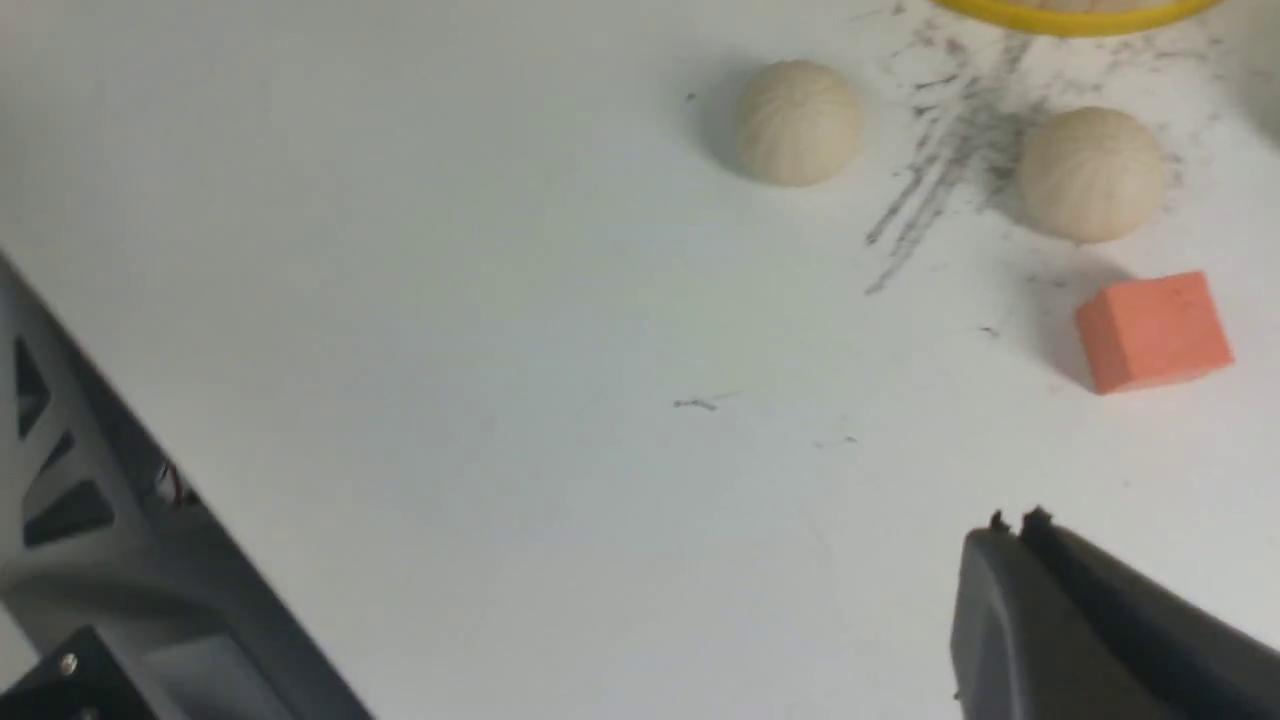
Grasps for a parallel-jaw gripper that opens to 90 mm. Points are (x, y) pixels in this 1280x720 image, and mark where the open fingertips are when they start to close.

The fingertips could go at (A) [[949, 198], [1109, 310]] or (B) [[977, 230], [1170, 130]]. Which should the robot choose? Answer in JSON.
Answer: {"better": "B", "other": "misses"}

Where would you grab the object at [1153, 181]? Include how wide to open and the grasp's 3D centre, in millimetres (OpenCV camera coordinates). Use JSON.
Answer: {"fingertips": [[998, 138], [1161, 244]], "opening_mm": 74, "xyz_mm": [165, -73, 358]}

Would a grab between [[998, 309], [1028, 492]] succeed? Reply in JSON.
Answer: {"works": false, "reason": "misses"}

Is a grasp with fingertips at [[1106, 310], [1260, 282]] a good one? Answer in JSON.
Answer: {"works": false, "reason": "finger_hits_object"}

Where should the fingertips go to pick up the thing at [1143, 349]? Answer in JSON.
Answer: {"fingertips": [[1030, 353], [1244, 329]]}

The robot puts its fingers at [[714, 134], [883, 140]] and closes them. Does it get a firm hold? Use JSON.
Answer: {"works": true}

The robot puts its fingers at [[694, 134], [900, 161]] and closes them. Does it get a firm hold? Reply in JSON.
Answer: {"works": true}

